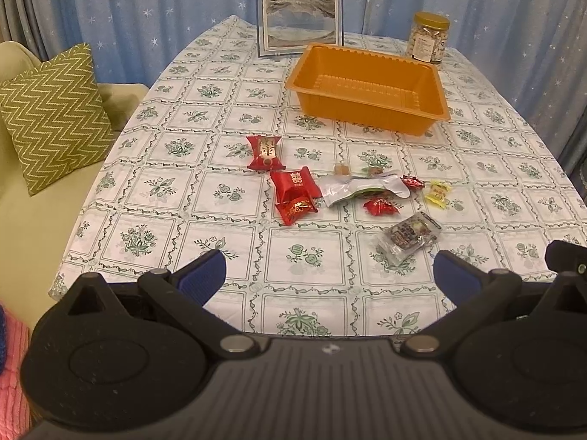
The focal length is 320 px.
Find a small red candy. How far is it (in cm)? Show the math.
Pixel: (266, 158)
Edge pixels: (265, 136), (266, 170)
Size in pixels = sqrt((266 - 265)^2 + (170 - 136)^2) = 34 px
Physical size ≈ 4.8 cm
Distance from the camera = focal length * physical size / size in pixels = 320 * 4.8 / 34 = 45.2 cm
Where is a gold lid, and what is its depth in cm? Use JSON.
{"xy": [431, 20], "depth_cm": 69.1}
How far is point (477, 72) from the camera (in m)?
0.814
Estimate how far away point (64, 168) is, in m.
0.757
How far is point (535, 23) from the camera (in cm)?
86.7
